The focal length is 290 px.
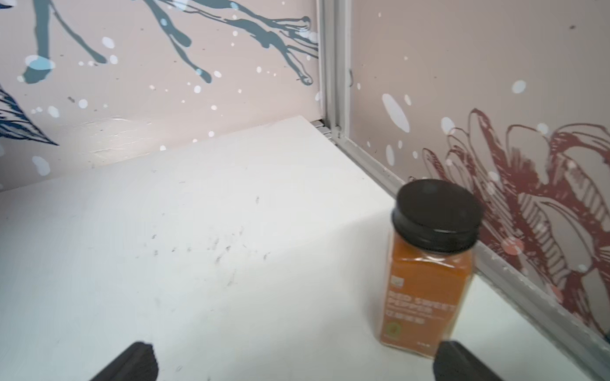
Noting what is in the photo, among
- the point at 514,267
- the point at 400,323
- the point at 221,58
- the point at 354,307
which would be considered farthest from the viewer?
the point at 221,58

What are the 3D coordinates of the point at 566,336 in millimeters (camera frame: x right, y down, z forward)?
(210, 110, 250)

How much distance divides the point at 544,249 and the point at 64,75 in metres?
0.61

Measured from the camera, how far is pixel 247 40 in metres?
0.47

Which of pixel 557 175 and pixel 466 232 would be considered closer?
pixel 466 232

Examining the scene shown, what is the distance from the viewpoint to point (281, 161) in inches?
16.59

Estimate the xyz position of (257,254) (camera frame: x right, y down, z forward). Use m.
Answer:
(-0.046, 0.057, 0.282)

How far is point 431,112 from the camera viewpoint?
390 millimetres

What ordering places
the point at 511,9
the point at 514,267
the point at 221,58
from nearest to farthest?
the point at 511,9 < the point at 514,267 < the point at 221,58

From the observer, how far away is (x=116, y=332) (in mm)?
222

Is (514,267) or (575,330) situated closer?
(575,330)

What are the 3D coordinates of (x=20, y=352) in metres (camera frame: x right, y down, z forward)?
(-0.212, 0.112, 0.209)

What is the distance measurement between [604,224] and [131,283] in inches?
15.54

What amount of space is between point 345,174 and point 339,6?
27.8cm

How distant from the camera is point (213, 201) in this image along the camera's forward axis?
1.150ft

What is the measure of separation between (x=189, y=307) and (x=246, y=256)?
64mm

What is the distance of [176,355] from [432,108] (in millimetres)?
376

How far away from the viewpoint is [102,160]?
1.493ft

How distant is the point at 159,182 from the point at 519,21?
42.6 cm

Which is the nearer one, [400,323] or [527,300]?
[400,323]

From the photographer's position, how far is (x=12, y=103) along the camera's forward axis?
0.39 meters

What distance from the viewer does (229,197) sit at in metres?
0.35

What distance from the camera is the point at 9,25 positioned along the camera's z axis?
354 millimetres
